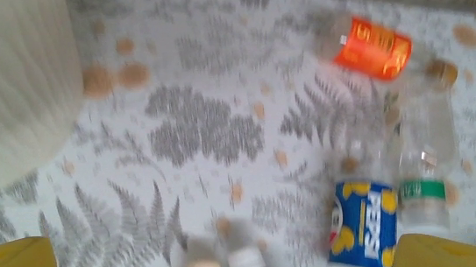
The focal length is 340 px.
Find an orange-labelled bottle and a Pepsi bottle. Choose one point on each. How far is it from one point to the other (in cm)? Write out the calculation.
Orange-labelled bottle: at (372, 48), depth ≈ 36.7 cm
Pepsi bottle: at (361, 227), depth ≈ 29.1 cm
Offset in the image plane ≈ 17.6 cm
Depth offset = 36.7 - 29.1 = 7.6 cm
Straight-line distance = √(offset in the image plane² + depth offset²) = √(17.6² + 7.6²) = 19.2 cm
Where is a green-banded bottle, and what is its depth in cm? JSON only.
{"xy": [422, 169], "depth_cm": 33.8}
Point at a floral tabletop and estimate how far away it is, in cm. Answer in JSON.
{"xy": [197, 118], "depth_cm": 36.4}
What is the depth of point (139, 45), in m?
0.385
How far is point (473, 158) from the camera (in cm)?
40.4
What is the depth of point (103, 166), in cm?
33.0
